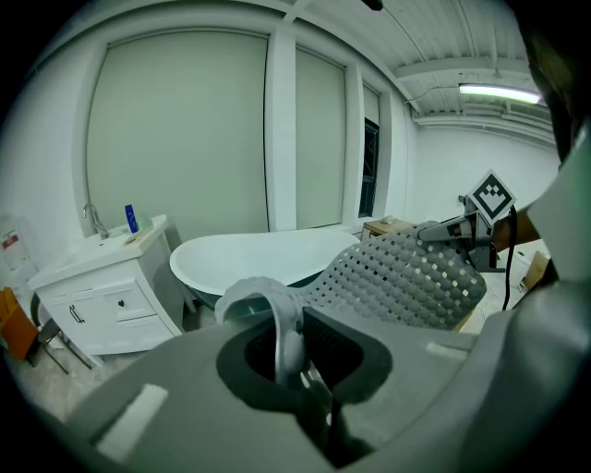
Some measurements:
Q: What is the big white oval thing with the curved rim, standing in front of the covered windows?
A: a bathtub
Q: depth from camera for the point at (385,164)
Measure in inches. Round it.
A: ~63 inches
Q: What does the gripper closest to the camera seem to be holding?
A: a grey perforated rubbery mat
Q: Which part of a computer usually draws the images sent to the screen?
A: the graphics processor (GPU)
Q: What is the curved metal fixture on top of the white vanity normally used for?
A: running water into the sink
